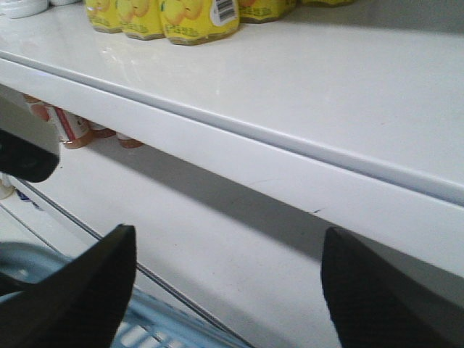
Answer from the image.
if the hand moves 100 mm straight ahead, does it still fall short of the tall snack pack seen at <192, 22>
Answer yes or no.
Yes
What's the left-right and up-down distance between where the gripper is pointing and the tall snack pack seen at <192, 22>?
31 mm left, then 73 mm up
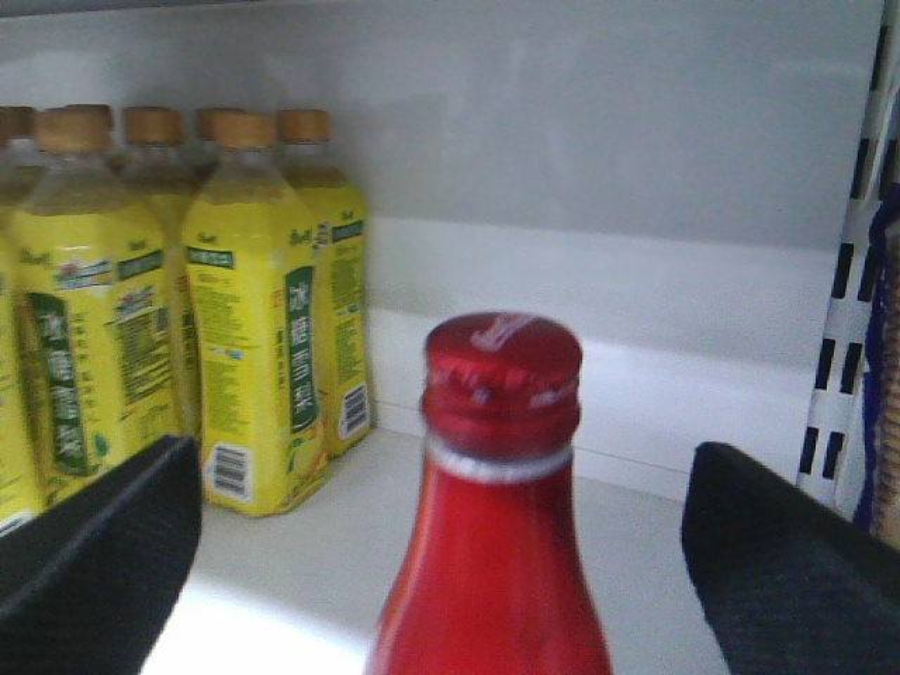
if the hand moves 200 mm straight ahead, does it still fall short of the tall snack pack seen at <248, 225>
Answer yes or no.
Yes
